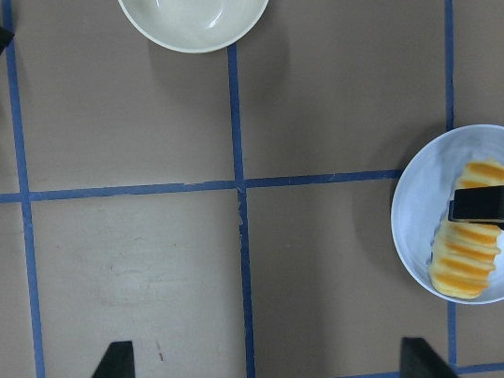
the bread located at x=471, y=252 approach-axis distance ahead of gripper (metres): 0.29
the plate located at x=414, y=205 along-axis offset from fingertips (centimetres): 33
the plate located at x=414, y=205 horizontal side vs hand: right
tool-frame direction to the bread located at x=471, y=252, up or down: down
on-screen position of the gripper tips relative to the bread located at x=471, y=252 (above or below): below
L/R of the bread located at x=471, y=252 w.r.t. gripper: right
